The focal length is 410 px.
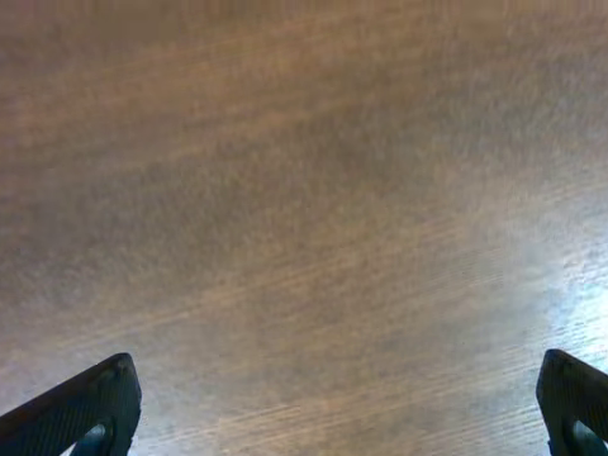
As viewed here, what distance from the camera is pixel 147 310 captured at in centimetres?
18.8

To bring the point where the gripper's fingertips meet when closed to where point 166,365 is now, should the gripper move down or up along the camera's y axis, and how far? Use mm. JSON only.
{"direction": "down", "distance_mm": 27}

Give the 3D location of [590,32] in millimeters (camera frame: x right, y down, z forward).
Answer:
(137, -94, 183)

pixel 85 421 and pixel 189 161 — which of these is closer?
pixel 85 421

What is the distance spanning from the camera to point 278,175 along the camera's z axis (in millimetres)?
187

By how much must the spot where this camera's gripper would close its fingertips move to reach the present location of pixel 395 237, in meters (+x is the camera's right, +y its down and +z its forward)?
(0.034, -0.030, 0.091)

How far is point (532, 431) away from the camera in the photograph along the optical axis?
183 mm

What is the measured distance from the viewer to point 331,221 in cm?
18.7

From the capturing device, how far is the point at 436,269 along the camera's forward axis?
0.608ft

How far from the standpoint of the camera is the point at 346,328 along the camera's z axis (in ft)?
0.61

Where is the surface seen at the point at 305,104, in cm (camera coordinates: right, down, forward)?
(0.1, -5.6, 18.7)

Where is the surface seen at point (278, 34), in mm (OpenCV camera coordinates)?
(-11, -87, 187)

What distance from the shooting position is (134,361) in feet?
0.62

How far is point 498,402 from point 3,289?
0.23 m

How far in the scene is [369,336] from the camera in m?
0.19

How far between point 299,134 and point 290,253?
54mm

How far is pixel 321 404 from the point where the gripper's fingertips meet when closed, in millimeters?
103

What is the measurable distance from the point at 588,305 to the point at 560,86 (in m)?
0.10

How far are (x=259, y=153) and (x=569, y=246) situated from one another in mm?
152

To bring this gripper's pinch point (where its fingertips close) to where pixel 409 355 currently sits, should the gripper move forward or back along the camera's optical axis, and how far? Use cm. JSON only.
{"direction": "forward", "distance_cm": 9.1}

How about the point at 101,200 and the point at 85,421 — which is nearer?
the point at 85,421

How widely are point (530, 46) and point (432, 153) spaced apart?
0.07 metres

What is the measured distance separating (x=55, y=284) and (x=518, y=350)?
212 mm

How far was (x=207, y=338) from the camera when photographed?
0.616 feet
